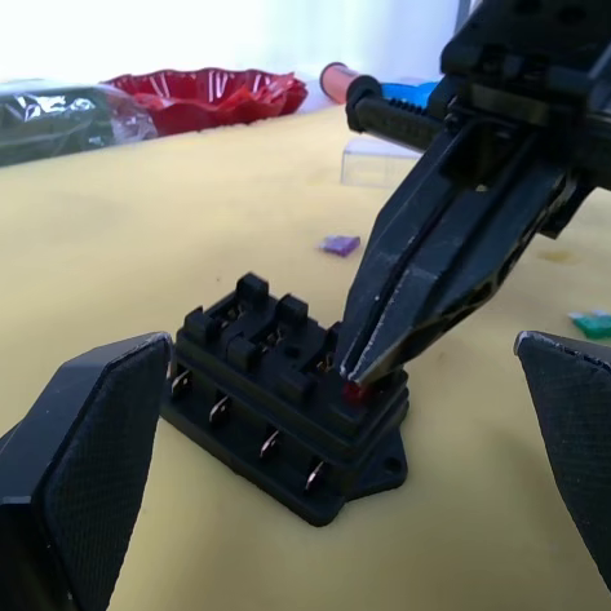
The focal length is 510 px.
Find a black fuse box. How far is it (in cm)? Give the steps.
Location: (258, 393)
Opposite edges: (182, 327), (403, 480)
Apparent size = √((403 - 182)² + (480 - 327)²) = 269 px
True size ≈ 8.0 cm
Distance from the camera = focal length · true size / apparent size = 510 · 8.0 / 269 = 15.2 cm
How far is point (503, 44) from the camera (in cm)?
11.9
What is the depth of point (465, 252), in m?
0.114
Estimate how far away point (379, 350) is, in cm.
11.6
